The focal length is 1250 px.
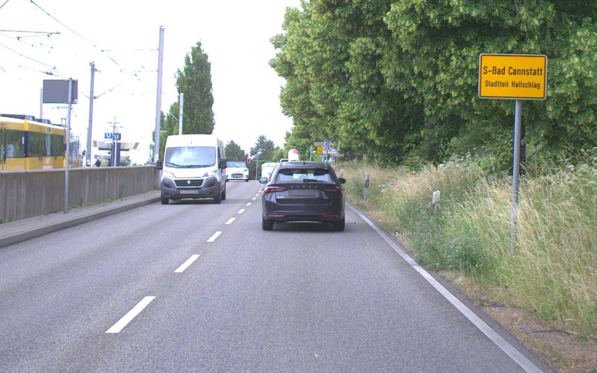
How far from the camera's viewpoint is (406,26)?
72.9 ft

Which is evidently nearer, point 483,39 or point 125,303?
point 125,303

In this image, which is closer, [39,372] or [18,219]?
[39,372]

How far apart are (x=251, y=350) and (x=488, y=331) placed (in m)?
2.48

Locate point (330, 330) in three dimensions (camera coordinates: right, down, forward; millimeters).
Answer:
(290, 1297, 11346)

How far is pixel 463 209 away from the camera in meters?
22.0

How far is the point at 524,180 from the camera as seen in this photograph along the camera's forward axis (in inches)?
864

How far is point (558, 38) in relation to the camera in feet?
73.7

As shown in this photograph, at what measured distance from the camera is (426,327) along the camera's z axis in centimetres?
1161

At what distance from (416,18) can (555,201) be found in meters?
4.75

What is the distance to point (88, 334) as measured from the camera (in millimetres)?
10970

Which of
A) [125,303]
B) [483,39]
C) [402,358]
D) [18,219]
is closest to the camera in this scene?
[402,358]

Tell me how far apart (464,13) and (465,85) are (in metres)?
1.31

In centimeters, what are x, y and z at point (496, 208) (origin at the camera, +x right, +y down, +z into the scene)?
(293, 33, 1846)

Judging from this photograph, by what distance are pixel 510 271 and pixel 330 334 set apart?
5376mm

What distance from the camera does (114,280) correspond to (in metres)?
15.7

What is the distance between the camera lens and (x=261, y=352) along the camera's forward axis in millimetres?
10021

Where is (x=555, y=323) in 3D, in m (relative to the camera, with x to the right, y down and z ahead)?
(2.58, 1.37, 12.49)

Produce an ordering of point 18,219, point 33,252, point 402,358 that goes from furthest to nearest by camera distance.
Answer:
point 18,219
point 33,252
point 402,358

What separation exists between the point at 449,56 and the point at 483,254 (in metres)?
6.52

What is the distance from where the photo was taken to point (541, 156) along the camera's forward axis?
25.4 meters

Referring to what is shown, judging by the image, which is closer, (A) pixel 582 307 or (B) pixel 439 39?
(A) pixel 582 307

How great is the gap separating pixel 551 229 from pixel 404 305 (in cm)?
357
